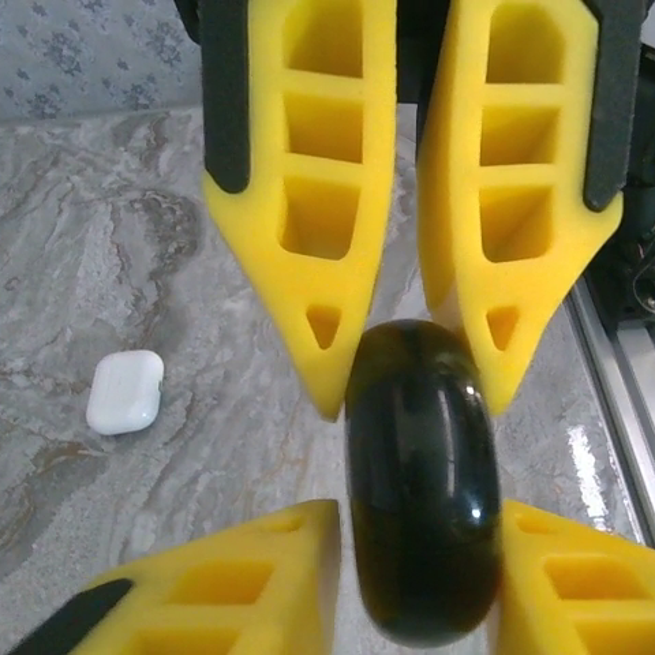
The breadth of the white closed earbud case at pixel (124,393) is about 4 cm.
From the glossy black charging case at pixel (420,464) to the white closed earbud case at pixel (124,393) it is 34 cm.
The distance between the lens and the glossy black charging case at pixel (420,464) is 7 cm.
